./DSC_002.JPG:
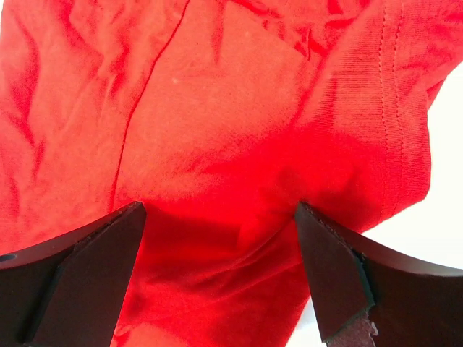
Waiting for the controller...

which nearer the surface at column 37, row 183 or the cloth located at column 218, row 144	The cloth located at column 218, row 144.
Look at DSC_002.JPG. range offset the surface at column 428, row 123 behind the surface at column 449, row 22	22 millimetres.
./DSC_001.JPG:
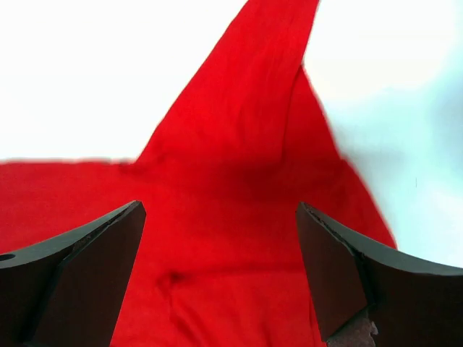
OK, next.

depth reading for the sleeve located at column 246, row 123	228 millimetres.
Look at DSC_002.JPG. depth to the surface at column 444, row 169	144 millimetres.
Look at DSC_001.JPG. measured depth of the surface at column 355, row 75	202 millimetres.
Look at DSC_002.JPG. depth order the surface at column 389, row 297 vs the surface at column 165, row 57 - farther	The surface at column 165, row 57.
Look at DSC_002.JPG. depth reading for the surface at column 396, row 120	125 millimetres.
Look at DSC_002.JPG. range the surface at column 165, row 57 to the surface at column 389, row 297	146 millimetres.
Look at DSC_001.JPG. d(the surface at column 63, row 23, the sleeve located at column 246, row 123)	182 millimetres.
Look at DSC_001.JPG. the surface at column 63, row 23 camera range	243 millimetres.
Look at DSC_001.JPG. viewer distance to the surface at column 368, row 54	197 millimetres.
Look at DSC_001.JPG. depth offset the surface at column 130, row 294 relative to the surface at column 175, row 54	89 millimetres.
